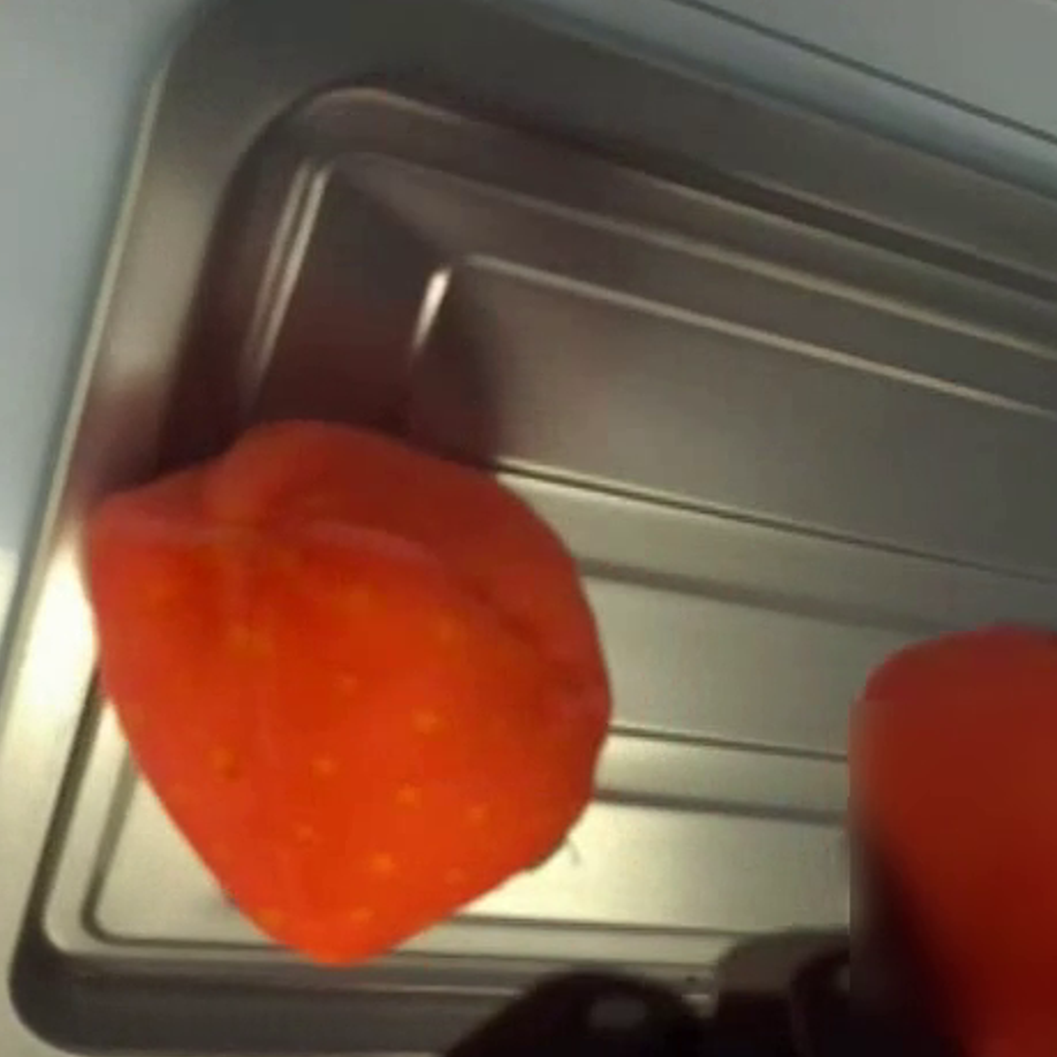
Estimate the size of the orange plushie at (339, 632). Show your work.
Physical span ≈ 5.3 cm
Edge pixels: (244, 435), (469, 899)
Apparent span = √((469 − 244)² + (899 − 435)²) = 516 px
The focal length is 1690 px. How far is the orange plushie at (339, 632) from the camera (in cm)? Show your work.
Depth = focal length × physical span / apparent span = 1690 × 5.3 / 516 = 17.4 cm
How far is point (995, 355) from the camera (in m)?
0.22
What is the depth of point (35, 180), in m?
0.16
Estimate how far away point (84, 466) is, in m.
0.18
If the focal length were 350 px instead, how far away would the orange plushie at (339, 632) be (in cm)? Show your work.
Depth = focal length × physical span / apparent span = 350 × 5.3 / 516 = 3.6 cm
